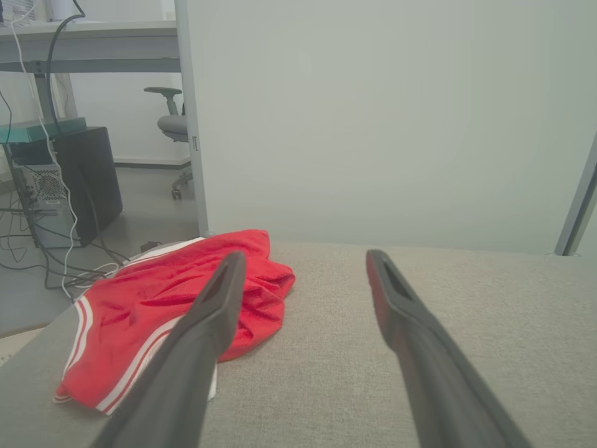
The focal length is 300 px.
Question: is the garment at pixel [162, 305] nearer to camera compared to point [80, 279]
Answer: Yep.

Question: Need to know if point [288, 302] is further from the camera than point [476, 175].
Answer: Nope.

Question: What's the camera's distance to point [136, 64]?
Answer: Approximately 866 mm.

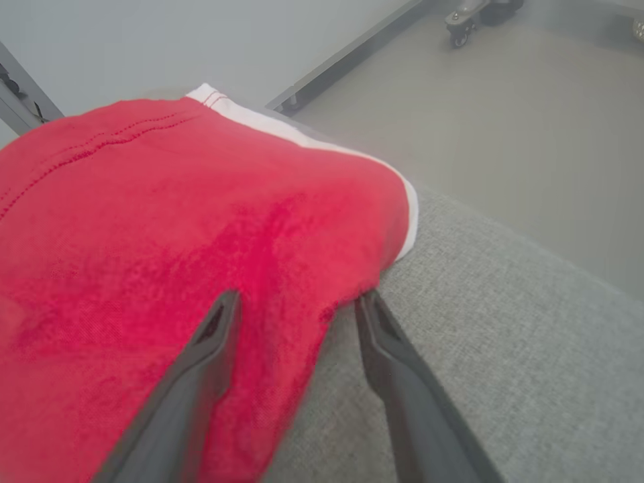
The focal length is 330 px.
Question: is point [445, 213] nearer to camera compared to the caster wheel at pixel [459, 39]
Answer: Yep.

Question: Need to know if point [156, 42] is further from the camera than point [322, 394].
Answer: Yep.

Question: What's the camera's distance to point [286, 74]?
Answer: Approximately 670 mm.

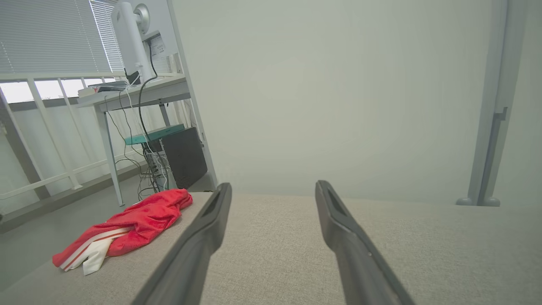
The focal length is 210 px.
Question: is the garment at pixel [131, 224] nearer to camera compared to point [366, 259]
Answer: Nope.

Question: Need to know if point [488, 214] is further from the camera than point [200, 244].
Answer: Yep.

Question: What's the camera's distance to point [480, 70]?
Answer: Approximately 493 mm.

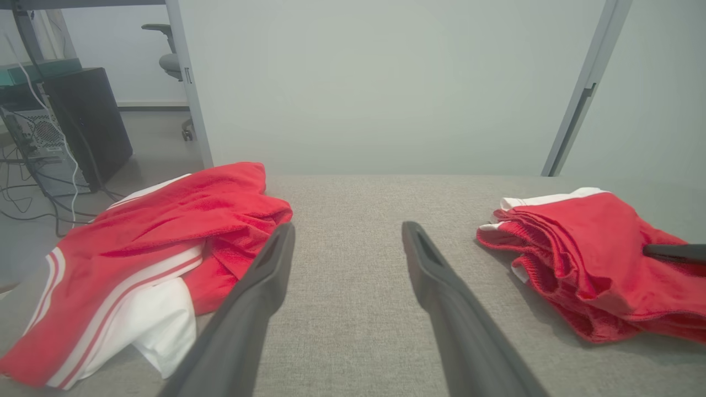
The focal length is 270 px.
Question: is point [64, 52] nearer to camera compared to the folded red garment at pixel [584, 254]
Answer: Nope.

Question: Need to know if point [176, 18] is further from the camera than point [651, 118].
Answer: Nope.

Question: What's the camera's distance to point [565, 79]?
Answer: Approximately 656 mm.

